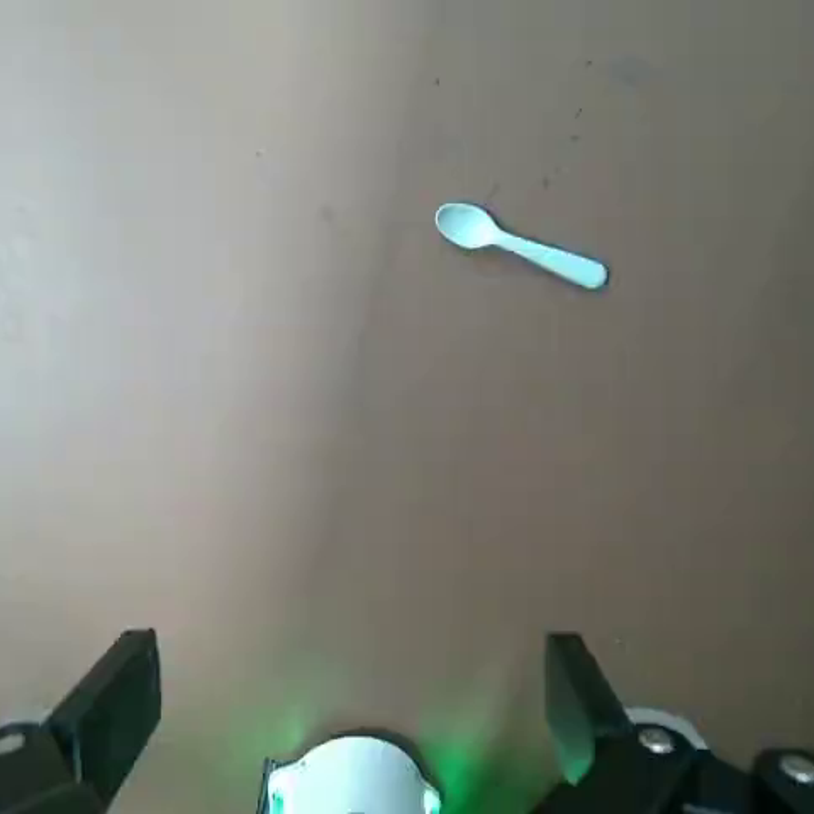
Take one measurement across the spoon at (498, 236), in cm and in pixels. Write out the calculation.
True span ≈ 16.0 cm
Endpoints: (434, 215), (608, 273)
Span in pixels = √((608 − 434)² + (273 − 215)²) = 183 px
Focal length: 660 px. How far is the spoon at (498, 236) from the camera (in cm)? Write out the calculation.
Depth = focal length × true span / span in pixels = 660 × 16.0 / 183 = 57.7 cm
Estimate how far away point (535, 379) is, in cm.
59.4
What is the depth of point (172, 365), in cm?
57.4
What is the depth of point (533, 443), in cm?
61.1
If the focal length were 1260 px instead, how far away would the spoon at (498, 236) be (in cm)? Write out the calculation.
Depth = focal length × true span / span in pixels = 1260 × 16.0 / 183 = 110.2 cm
